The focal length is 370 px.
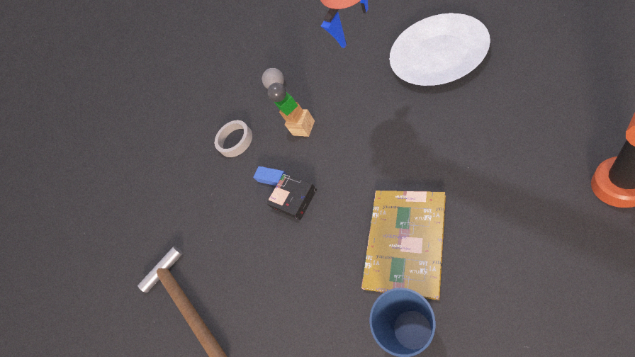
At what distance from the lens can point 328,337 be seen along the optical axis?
24.71 inches

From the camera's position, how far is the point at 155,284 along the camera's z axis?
2.697 ft

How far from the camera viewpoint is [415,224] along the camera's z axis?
0.647m

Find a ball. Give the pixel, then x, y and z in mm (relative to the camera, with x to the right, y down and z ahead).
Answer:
(276, 92), at (-83, -176, 752)

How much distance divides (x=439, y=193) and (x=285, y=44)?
646 mm

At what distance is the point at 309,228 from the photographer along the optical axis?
0.741m

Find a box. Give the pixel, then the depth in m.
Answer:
(292, 196), 0.759 m

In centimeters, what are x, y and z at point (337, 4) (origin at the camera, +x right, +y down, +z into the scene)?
(2.8, -24.3, 51.5)

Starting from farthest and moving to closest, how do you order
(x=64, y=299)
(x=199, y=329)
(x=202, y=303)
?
(x=64, y=299), (x=202, y=303), (x=199, y=329)

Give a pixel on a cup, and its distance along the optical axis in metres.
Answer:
[402,322], 0.591 metres

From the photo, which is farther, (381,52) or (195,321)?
(381,52)

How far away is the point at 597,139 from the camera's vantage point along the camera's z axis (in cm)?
61.4

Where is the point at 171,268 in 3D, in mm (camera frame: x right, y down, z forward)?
(-327, 201, 826)

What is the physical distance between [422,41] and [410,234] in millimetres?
474

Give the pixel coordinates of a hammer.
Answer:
(181, 301)

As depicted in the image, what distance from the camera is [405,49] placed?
2.804 feet

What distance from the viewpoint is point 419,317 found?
1.921 feet

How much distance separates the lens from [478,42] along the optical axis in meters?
0.781

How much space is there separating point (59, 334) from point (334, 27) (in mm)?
917

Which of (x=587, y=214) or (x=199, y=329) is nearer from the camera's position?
(x=587, y=214)

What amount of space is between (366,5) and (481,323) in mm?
529
